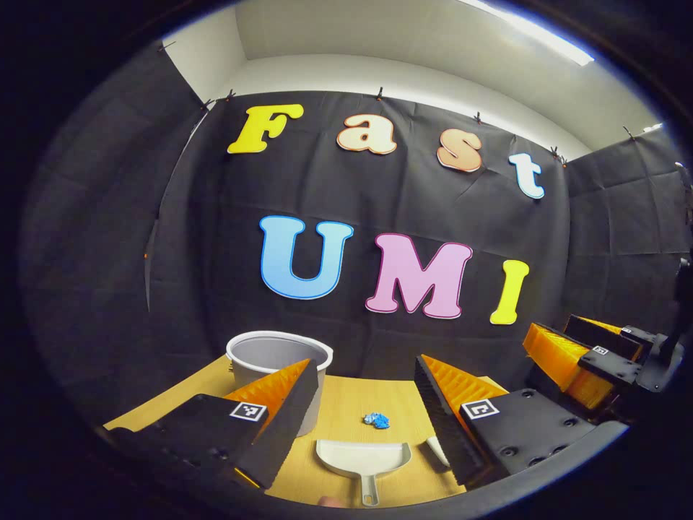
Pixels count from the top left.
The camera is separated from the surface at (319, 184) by 0.81 m.
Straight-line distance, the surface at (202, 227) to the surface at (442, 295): 0.98 m.
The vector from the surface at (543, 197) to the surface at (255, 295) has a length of 1.36 m.
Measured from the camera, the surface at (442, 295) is 0.79 m away.
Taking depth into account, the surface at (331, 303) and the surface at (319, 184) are 0.50 m apart.
